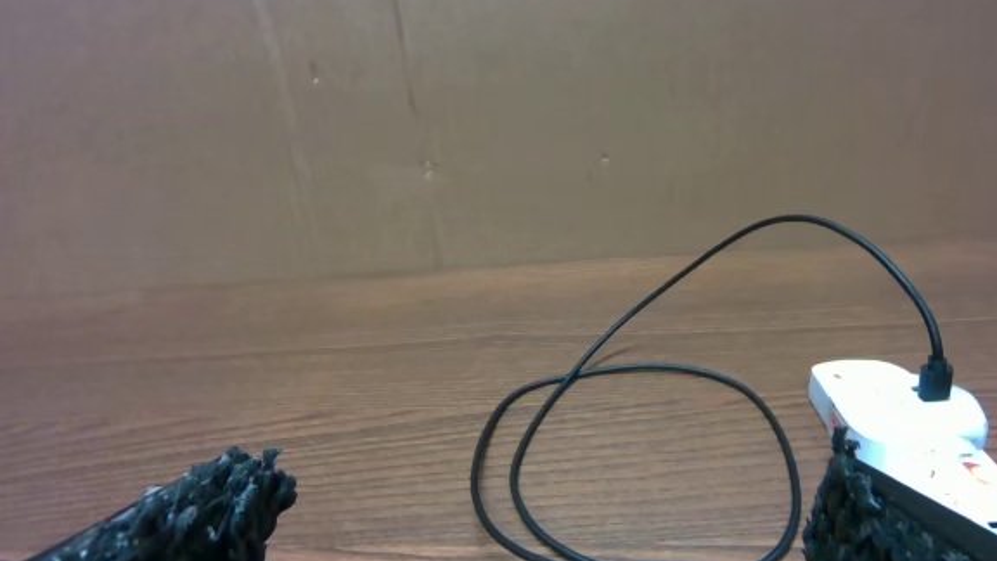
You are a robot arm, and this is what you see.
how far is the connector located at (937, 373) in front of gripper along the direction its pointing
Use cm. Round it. Something like 17 cm.
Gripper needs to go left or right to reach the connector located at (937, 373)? My answer: right.
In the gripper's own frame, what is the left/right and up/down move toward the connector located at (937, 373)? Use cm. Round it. Shift 20 cm right and 9 cm down.
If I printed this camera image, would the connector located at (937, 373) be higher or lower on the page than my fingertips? In the camera image, the connector located at (937, 373) appears higher than the fingertips.
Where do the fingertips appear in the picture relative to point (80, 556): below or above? The fingertips appear above point (80, 556) in the picture.
